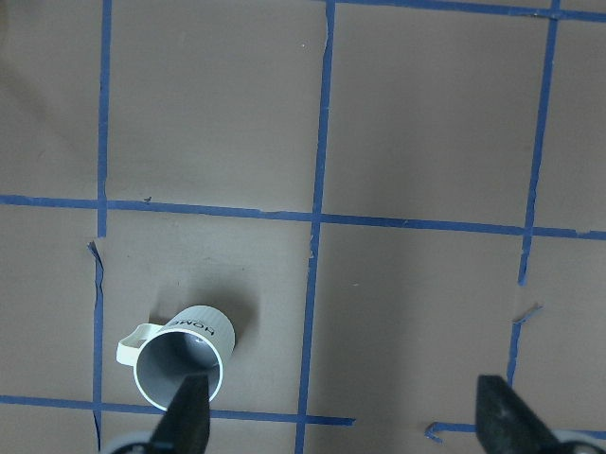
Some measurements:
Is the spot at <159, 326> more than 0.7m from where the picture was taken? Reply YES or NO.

NO

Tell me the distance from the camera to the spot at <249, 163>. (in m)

0.490m

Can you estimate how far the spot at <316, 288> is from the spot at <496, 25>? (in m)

0.352m

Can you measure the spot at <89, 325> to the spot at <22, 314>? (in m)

0.078m

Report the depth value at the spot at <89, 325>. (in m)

0.507m

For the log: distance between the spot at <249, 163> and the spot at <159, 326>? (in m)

0.213m

